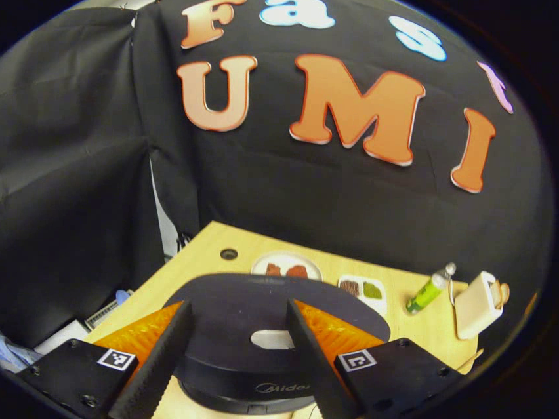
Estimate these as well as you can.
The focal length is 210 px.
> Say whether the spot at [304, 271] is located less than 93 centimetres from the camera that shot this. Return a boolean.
true
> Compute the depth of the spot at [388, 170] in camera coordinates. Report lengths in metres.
0.536 metres
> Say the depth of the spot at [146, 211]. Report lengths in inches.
36.1 inches
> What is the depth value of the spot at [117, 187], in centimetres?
68.1 centimetres
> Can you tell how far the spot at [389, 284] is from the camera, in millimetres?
556 millimetres
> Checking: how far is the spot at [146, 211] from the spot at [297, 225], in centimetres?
76.3 centimetres
